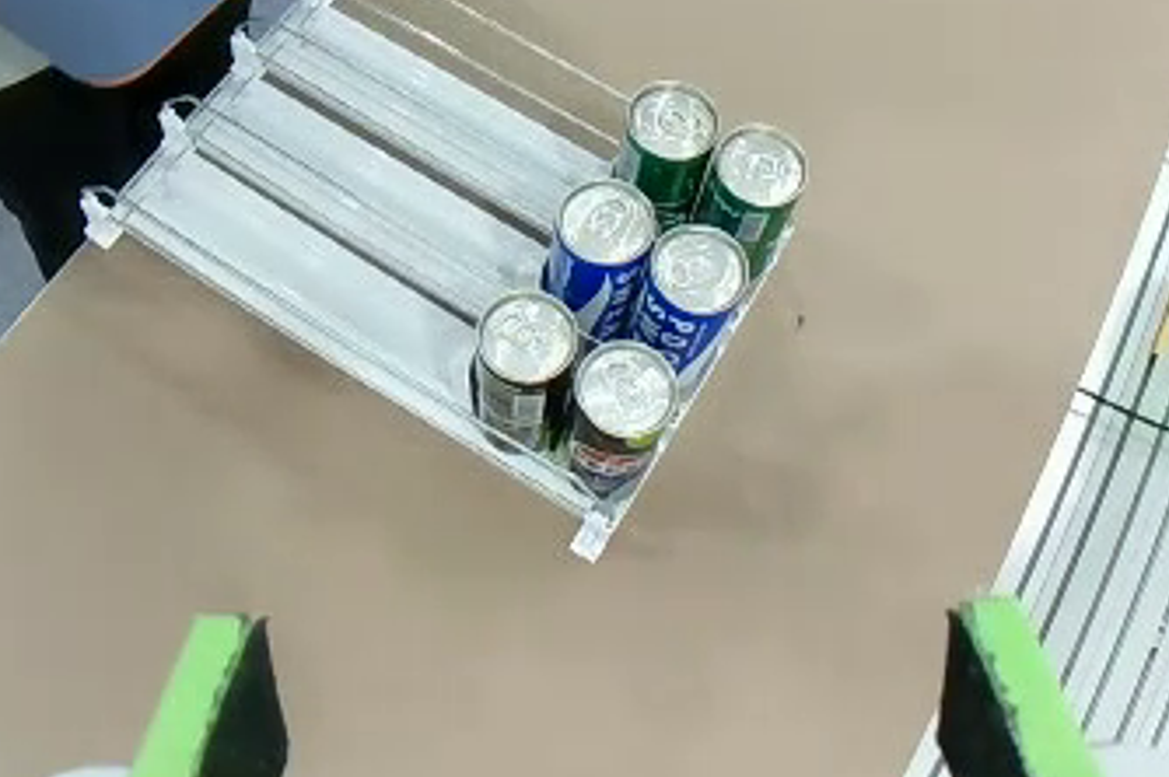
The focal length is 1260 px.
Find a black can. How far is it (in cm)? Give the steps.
Location: (526, 334)
Opposite edges: (474, 364), (572, 376)
Apparent size = sqrt((572 - 474)**2 + (376 - 364)**2) = 99 px
Real size ~ 4.9 cm
Depth = focal length * real size / apparent size = 1260 * 4.9 / 99 = 62.4 cm
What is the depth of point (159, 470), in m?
0.696
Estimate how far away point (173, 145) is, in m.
0.788
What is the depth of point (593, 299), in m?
0.674
